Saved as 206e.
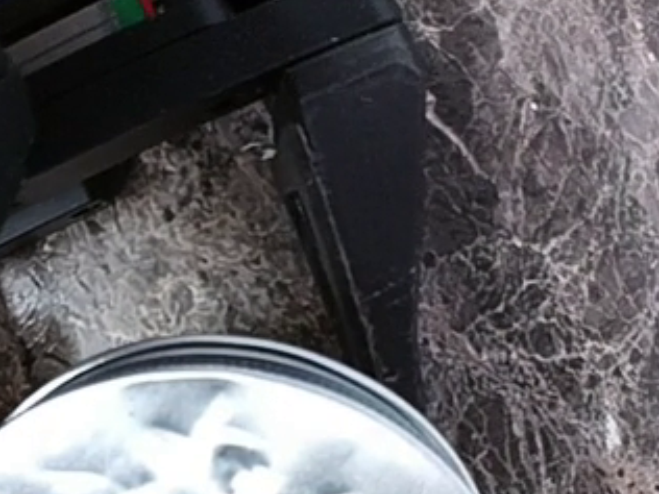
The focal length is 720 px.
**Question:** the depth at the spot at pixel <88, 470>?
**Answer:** 76 millimetres

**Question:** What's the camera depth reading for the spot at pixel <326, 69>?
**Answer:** 96 millimetres

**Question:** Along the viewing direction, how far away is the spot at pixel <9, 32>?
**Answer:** 91 millimetres

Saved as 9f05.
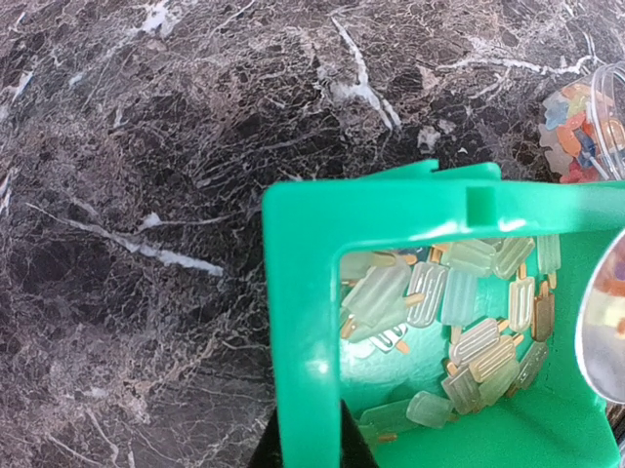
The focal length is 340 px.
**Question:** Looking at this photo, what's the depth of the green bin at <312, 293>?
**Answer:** 47 millimetres

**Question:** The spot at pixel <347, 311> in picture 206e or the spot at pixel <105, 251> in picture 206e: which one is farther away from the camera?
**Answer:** The spot at pixel <105, 251> in picture 206e

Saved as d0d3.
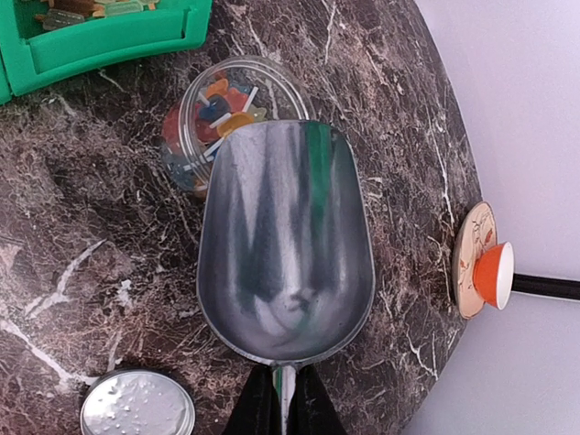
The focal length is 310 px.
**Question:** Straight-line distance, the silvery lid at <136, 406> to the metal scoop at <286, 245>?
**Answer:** 182 millimetres

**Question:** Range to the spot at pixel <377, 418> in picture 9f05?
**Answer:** 133 millimetres

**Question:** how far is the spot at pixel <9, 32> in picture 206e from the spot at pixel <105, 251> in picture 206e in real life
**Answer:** 73 millimetres

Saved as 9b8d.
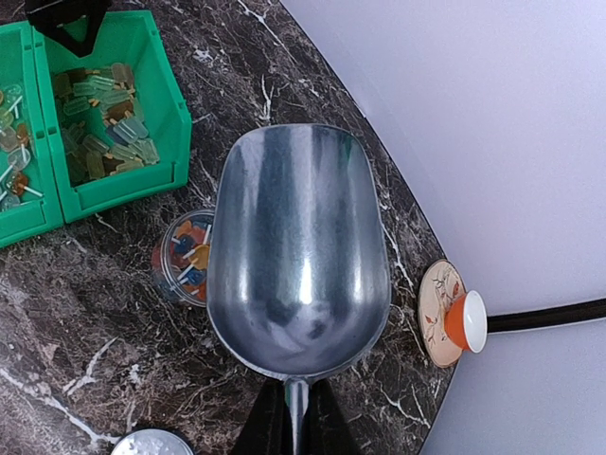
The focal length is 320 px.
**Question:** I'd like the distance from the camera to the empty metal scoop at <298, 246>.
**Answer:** 96 millimetres

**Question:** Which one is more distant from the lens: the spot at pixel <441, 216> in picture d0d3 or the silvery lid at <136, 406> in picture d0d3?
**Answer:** The spot at pixel <441, 216> in picture d0d3

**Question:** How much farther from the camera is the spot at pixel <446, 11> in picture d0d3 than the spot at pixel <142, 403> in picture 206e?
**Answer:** 314 millimetres

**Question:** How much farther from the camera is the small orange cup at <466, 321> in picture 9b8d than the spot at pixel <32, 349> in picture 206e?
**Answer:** 352 millimetres

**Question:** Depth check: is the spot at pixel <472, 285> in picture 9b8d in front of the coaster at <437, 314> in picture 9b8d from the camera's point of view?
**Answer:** No

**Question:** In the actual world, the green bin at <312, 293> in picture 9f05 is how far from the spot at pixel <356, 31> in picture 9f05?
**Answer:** 165 millimetres

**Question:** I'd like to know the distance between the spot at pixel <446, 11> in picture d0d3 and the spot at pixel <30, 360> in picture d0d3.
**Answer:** 647 millimetres

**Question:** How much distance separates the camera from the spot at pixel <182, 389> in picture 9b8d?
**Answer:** 269 millimetres

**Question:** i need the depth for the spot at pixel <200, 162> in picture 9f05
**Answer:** 149 millimetres

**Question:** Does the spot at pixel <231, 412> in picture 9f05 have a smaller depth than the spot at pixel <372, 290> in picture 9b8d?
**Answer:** No

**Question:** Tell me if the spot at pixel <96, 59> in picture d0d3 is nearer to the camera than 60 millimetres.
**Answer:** No

